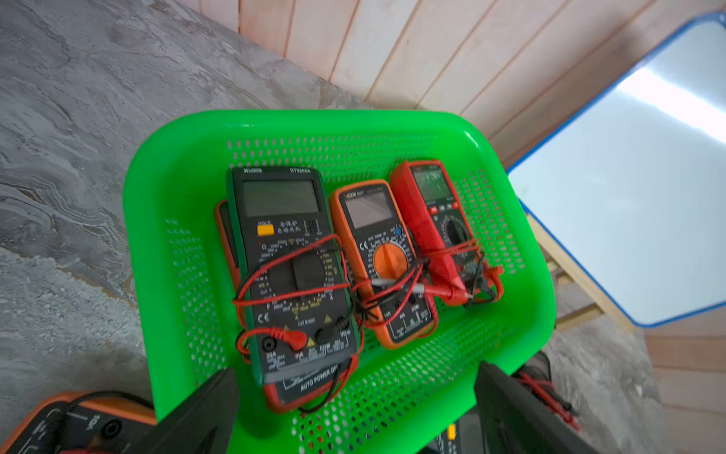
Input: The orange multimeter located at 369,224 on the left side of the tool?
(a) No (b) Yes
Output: (a) No
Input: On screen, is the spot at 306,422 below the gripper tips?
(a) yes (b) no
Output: (a) yes
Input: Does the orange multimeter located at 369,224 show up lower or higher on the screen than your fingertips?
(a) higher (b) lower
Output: (a) higher
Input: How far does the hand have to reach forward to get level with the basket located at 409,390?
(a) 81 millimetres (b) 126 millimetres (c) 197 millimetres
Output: (a) 81 millimetres
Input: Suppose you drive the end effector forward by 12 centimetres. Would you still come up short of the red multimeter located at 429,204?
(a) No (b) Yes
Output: (b) Yes
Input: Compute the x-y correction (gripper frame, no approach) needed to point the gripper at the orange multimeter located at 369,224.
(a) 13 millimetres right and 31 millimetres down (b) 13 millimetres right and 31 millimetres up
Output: (a) 13 millimetres right and 31 millimetres down
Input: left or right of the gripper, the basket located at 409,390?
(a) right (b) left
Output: (a) right
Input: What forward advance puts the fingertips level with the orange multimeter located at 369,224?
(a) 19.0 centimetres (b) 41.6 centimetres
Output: (a) 19.0 centimetres
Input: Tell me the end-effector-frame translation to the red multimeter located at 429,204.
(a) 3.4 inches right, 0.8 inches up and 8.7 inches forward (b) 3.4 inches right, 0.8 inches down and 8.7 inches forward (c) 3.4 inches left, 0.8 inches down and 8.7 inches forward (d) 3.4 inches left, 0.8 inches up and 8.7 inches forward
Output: (b) 3.4 inches right, 0.8 inches down and 8.7 inches forward
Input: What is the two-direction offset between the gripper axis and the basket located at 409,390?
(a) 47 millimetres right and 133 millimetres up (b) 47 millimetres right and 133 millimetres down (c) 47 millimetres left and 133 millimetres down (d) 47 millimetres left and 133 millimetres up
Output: (b) 47 millimetres right and 133 millimetres down
